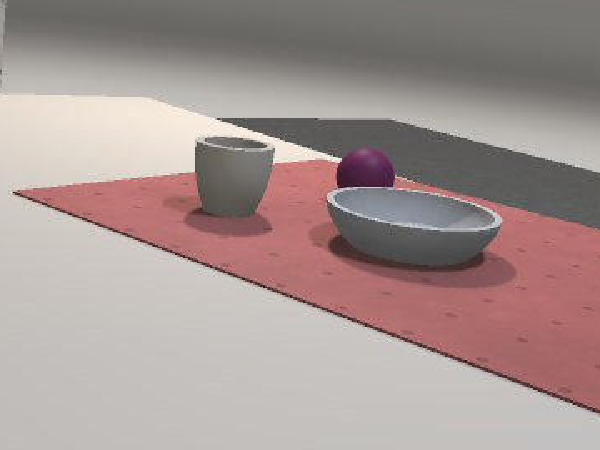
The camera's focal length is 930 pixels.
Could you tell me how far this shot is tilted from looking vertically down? 76 deg
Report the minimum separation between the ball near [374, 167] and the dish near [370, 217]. 0.028 m
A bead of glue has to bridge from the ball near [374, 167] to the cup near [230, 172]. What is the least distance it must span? 0.059 m
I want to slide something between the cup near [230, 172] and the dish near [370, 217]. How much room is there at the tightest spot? 0.041 m
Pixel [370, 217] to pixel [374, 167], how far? 0.117 m
